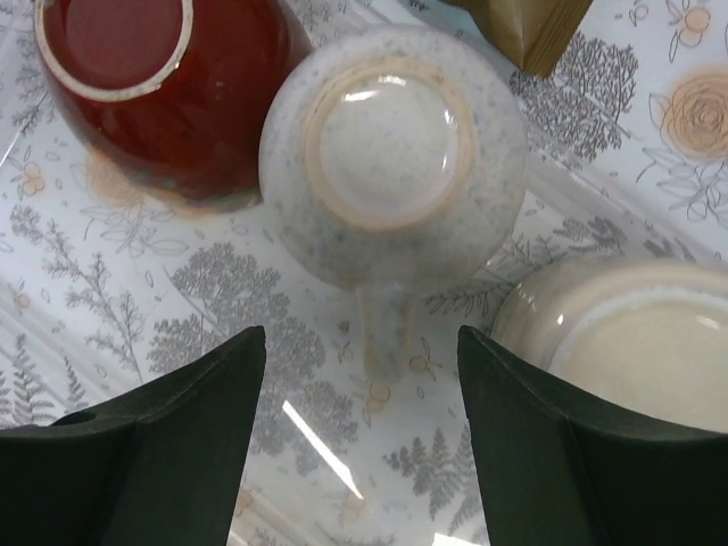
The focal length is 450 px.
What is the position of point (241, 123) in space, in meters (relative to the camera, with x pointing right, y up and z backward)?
(-0.047, 0.059, -0.171)

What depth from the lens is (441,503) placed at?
0.741 ft

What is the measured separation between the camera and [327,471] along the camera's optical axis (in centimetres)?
23.2

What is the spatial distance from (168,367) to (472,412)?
0.175m

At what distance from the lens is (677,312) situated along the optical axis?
0.406ft

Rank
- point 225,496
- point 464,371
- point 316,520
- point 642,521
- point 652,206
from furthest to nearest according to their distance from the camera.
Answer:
point 316,520
point 652,206
point 464,371
point 225,496
point 642,521

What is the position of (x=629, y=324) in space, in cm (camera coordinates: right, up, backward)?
(7.6, -1.3, -12.7)

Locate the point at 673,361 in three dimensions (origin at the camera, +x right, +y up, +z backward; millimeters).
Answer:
(87, -23, -125)

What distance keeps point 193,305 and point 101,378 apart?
69 millimetres

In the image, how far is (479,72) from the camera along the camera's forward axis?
0.134m

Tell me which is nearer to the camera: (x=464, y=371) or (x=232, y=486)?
(x=232, y=486)

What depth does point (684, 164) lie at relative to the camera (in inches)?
8.02

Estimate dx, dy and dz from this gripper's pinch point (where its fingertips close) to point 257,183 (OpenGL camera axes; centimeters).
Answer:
(-4.7, 6.2, -5.5)

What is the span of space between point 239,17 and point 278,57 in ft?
0.068

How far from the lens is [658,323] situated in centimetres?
12.5

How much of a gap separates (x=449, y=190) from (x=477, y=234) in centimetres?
1.7

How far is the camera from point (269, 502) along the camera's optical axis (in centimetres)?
23.6

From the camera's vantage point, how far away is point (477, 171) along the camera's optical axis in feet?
0.430

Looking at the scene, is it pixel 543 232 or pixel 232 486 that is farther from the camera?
pixel 543 232

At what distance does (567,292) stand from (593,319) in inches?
0.41

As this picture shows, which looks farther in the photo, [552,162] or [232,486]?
[552,162]

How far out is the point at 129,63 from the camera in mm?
145

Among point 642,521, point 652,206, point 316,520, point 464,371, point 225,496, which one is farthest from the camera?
point 316,520

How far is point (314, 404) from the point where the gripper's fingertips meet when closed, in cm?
9.6

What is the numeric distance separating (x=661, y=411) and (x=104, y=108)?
198mm

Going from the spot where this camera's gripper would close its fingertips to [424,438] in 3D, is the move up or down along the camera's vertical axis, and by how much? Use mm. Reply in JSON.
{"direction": "down", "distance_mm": 62}

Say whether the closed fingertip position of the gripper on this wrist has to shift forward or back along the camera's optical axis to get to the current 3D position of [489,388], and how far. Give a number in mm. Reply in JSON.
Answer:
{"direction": "back", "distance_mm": 40}
